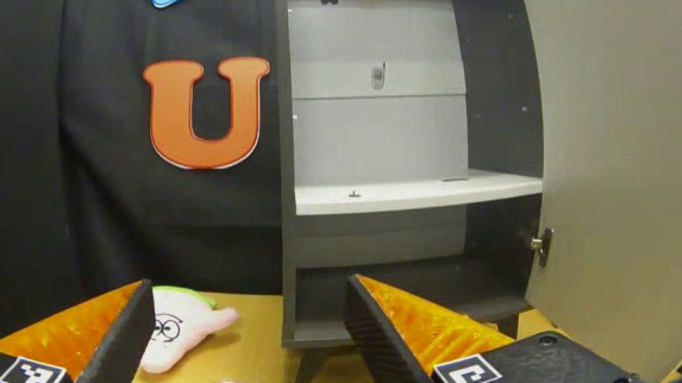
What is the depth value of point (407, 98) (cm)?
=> 65.1 centimetres.
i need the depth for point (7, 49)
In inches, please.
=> 21.7 inches.
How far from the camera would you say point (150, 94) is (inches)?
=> 30.1 inches.
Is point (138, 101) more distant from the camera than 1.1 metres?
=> No.
